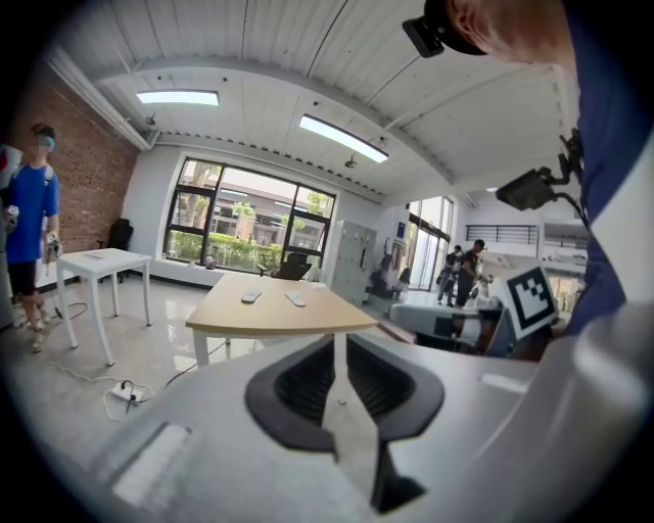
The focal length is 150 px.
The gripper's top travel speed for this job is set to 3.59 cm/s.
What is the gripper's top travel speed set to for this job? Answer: The top travel speed is set to 3.59 cm/s.
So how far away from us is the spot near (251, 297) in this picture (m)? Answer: about 0.83 m
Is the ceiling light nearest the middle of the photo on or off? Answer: It is on.
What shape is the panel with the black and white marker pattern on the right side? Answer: The panel with the marker pattern is square.
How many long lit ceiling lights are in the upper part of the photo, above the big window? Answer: There are two long lit ceiling lights.
